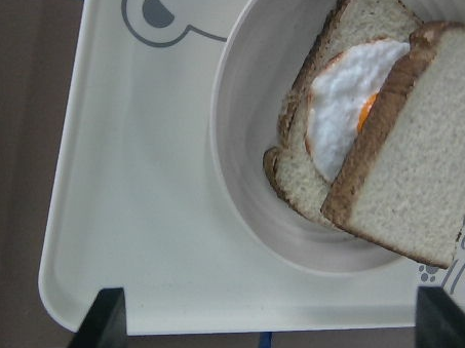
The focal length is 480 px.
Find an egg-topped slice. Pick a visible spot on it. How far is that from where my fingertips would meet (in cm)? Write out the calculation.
Where the fingertips would meet: at (266, 299), depth: about 16.0 cm
Egg-topped slice: at (350, 112), depth: about 25.2 cm
Forward = object depth - fingertip depth = 25.2 - 16.0 = 9.2 cm
Right of the fingertips: about 5.1 cm
Down from the fingertips: about -6.6 cm
Straight-line distance = sqrt(forward^2 + right^2 + down^2) = sqrt(9.2^2 + 5.1^2 + (-6.6)^2) = 12.4 cm
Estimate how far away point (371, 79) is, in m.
0.251
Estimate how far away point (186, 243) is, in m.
0.268
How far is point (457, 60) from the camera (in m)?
0.248
